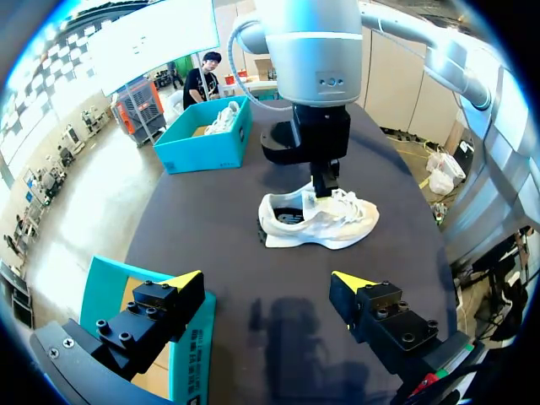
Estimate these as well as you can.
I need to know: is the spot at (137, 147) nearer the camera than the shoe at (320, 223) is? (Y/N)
N
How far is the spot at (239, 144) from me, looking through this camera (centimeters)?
56.0 cm
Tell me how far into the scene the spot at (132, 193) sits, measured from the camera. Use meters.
1.842 m
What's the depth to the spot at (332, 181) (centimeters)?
22.4 cm
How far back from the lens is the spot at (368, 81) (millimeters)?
1517 mm
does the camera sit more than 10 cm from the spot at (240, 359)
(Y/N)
Y
